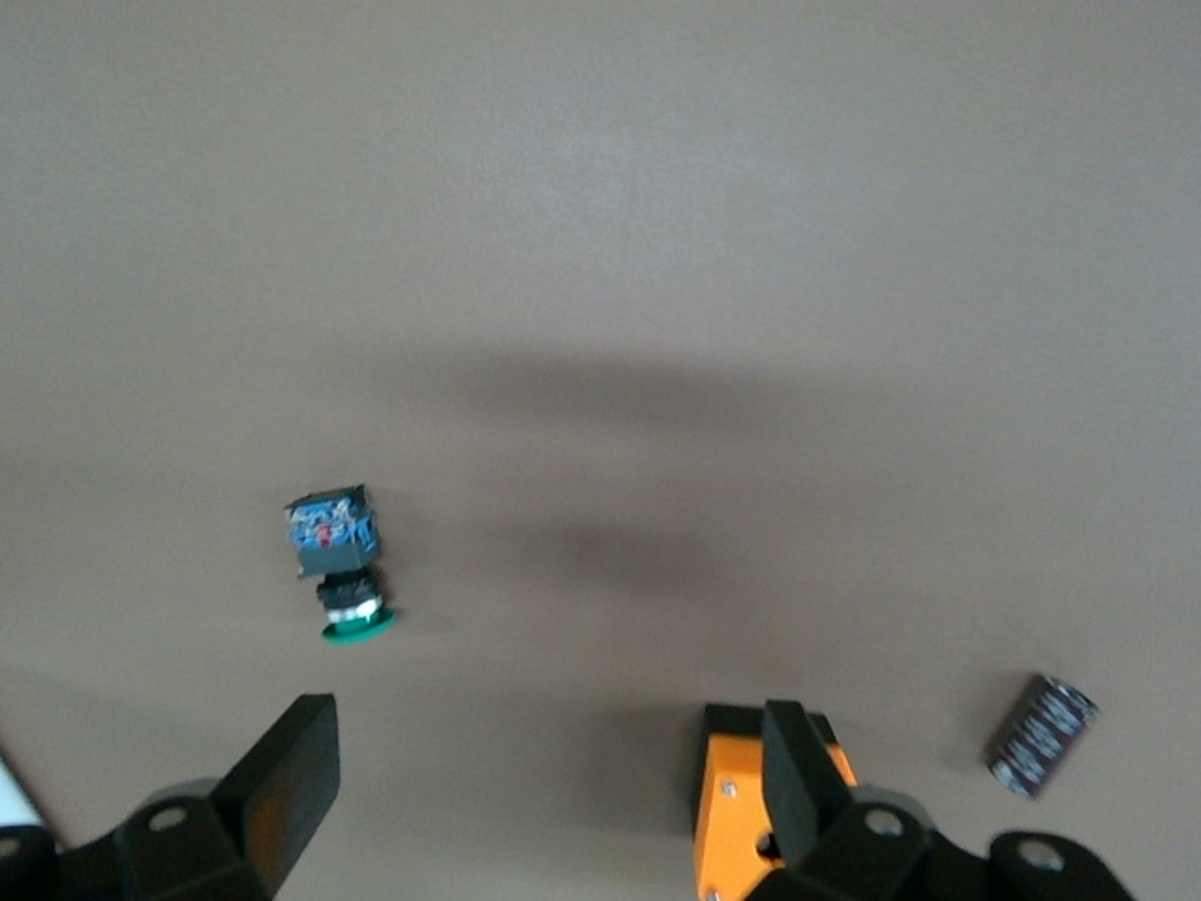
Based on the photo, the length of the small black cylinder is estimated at 67 millimetres.
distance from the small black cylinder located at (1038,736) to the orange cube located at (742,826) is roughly 171 millimetres
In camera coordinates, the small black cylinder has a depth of 388 millimetres.
